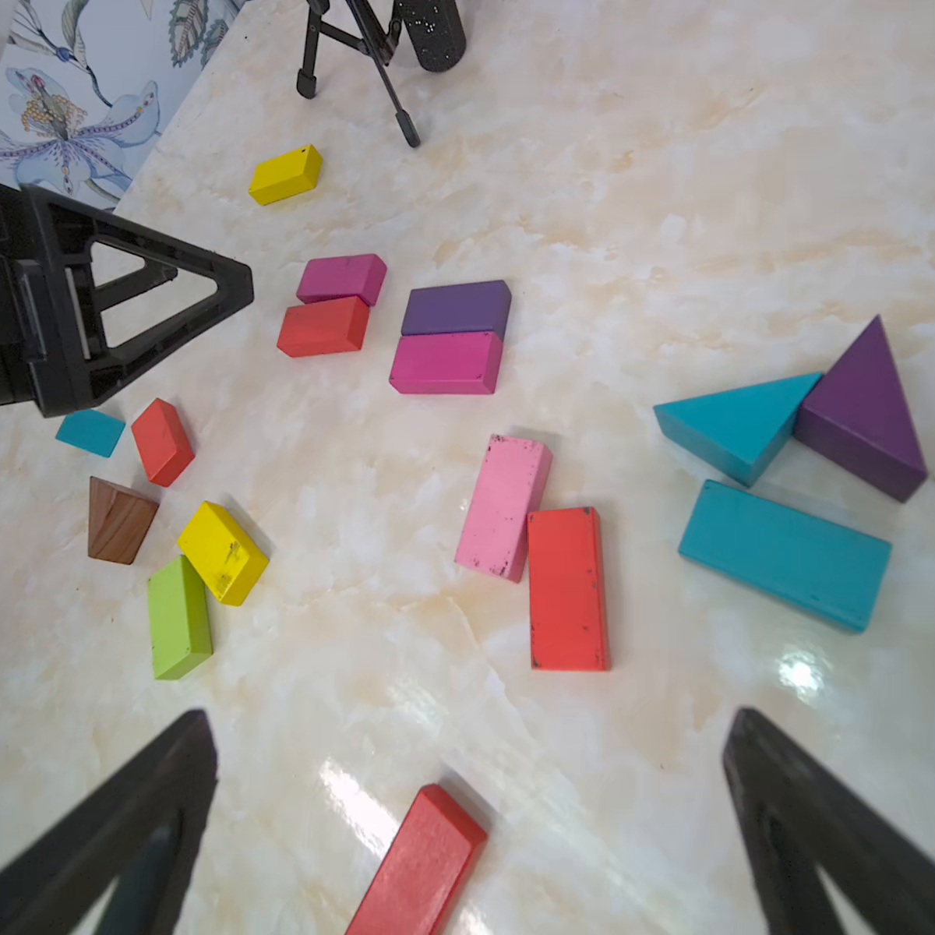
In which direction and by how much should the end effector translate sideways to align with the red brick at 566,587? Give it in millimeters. right: 39
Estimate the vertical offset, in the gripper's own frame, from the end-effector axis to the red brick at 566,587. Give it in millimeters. down: 56
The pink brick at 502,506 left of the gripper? nope
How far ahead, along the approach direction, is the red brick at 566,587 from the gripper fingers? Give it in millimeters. 106
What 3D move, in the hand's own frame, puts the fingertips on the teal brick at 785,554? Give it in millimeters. right: 112, then down: 26, then forward: 89
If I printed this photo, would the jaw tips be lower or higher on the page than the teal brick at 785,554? lower
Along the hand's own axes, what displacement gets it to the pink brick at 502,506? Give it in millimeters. right: 14, then down: 42, then forward: 142
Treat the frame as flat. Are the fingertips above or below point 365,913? above
